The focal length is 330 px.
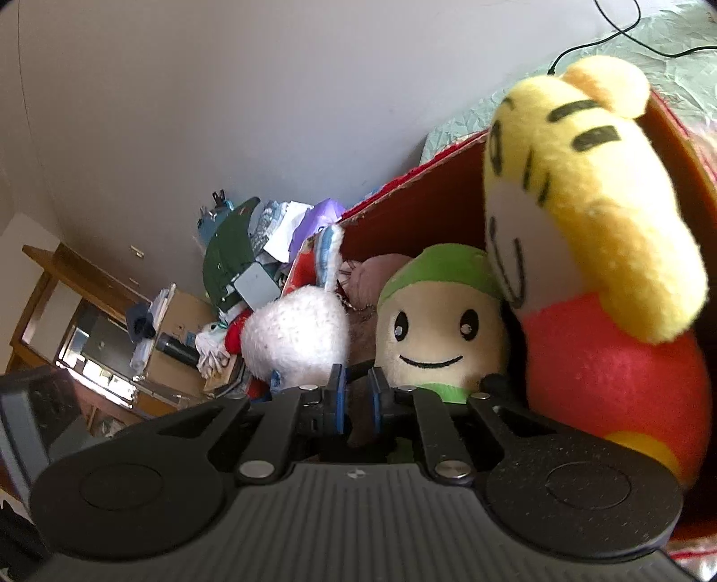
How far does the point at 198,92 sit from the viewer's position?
0.604 m

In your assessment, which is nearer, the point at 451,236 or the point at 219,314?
the point at 451,236

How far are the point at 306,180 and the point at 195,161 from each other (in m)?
0.343

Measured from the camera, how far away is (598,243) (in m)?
0.069

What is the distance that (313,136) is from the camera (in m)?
0.663

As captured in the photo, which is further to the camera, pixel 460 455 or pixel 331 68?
pixel 331 68

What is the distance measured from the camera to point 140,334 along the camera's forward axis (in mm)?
993

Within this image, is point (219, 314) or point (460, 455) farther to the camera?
point (219, 314)

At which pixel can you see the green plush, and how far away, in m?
(439, 331), 0.146 m

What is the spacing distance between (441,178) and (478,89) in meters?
0.411

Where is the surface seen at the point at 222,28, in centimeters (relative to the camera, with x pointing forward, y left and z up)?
(45.6, 26.9, 51.0)

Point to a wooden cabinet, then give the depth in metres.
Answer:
(84, 282), 1.816 metres

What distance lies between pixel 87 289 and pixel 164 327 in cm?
146.2

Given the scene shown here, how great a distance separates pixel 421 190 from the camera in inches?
8.43

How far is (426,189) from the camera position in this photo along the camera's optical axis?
0.211m

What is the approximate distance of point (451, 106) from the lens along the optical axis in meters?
0.516

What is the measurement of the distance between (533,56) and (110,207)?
1.609 m

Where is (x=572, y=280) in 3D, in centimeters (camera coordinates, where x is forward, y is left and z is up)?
(8.6, -6.4, 0.3)

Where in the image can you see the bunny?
(296, 340)

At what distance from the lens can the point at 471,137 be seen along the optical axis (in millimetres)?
177
